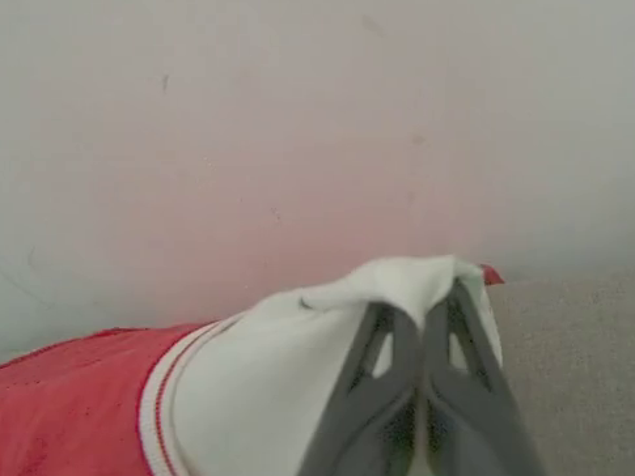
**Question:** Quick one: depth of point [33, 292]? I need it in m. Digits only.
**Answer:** 0.624

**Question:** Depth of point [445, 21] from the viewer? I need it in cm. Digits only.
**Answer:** 37.7

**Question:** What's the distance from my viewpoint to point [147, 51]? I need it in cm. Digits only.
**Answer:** 43.0

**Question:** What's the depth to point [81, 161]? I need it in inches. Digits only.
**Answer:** 19.9

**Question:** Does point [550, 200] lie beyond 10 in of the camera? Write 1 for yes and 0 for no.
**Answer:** 1

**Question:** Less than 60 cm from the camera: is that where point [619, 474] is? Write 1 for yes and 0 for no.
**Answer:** 1

